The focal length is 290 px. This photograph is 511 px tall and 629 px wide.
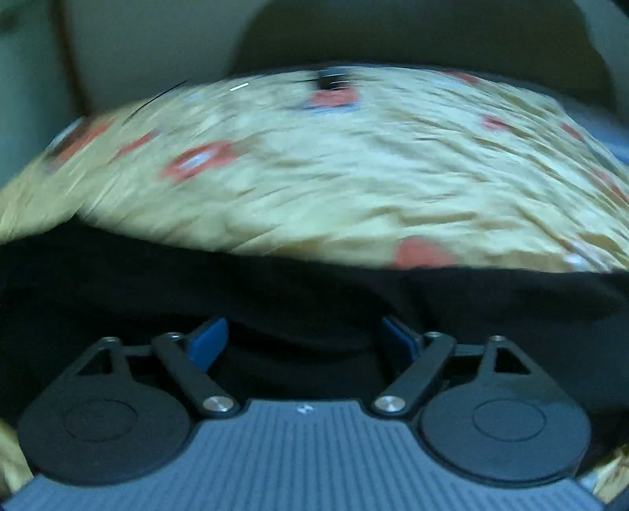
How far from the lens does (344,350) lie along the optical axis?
12.6 centimetres

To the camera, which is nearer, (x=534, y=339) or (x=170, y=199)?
(x=534, y=339)

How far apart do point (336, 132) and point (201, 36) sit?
38.40 inches

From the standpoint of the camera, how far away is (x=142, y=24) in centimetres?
79.9

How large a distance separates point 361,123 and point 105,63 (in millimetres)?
1288

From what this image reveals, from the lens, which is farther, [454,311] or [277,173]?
[277,173]

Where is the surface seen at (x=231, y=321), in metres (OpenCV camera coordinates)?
(-0.034, 0.035, 0.135)

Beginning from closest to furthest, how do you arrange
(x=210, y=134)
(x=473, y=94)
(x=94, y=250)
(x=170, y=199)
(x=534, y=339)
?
(x=534, y=339), (x=94, y=250), (x=170, y=199), (x=210, y=134), (x=473, y=94)

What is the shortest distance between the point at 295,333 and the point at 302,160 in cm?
21.5

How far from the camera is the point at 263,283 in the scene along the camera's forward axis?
0.497 feet

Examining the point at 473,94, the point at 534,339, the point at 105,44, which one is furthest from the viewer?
the point at 105,44

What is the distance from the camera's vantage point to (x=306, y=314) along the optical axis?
139 mm

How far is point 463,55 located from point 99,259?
4.366ft

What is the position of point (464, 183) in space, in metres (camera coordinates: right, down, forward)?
(0.156, -0.063, 0.247)

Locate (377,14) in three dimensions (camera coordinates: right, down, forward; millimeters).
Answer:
(278, -871, 803)

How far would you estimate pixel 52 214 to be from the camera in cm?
29.9

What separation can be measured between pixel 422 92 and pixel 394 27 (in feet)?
2.178

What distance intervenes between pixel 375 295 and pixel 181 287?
10.2 centimetres

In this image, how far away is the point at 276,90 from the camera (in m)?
0.530

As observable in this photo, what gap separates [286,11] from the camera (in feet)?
2.671

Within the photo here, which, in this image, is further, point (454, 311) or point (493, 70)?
point (493, 70)

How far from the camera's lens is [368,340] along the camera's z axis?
128 millimetres

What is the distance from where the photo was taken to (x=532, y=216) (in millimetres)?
204
